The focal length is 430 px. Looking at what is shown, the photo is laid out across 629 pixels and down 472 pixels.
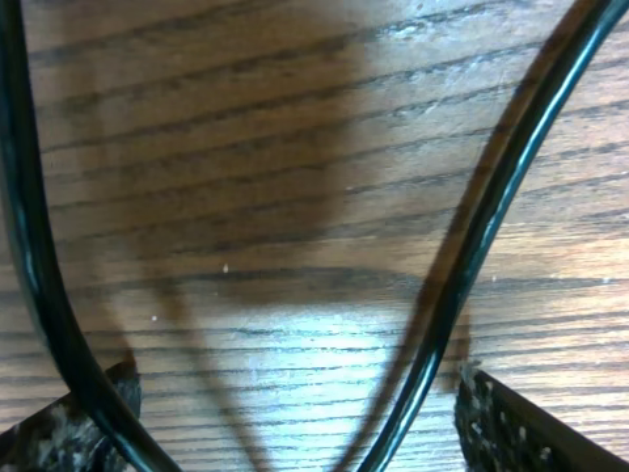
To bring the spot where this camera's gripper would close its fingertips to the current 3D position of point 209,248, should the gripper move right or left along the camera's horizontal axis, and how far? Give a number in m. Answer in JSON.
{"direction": "left", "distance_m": 0.017}

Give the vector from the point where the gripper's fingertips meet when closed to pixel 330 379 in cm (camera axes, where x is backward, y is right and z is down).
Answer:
(-0.3, 0.7, -0.1)

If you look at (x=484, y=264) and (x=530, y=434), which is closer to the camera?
(x=530, y=434)

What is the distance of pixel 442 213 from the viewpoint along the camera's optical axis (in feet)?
0.27

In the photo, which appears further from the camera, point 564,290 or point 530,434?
point 564,290

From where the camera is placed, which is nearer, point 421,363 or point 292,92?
point 292,92

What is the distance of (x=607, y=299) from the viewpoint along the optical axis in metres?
0.09

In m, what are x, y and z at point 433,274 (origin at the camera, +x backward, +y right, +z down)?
(-0.088, 0.024, 0.008)

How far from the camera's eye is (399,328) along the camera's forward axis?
9.3cm

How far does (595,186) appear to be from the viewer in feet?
0.27

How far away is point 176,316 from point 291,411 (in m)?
0.04

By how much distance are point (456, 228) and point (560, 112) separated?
0.090ft

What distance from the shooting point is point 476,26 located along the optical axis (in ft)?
0.23

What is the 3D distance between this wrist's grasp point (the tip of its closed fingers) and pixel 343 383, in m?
0.01

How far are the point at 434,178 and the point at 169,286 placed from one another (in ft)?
0.18

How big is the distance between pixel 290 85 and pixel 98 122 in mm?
34

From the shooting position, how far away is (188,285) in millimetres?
86

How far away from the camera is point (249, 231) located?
3.25 inches

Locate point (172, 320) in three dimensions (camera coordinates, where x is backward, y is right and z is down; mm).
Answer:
(-90, -30, 18)

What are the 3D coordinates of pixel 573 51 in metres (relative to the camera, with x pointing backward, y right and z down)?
(-0.071, 0.043, -0.031)

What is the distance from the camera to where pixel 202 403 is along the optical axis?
0.325ft

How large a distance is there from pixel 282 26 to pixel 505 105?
0.04 meters

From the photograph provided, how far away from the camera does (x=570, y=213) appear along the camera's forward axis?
0.09 metres

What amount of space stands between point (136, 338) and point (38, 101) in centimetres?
5.0
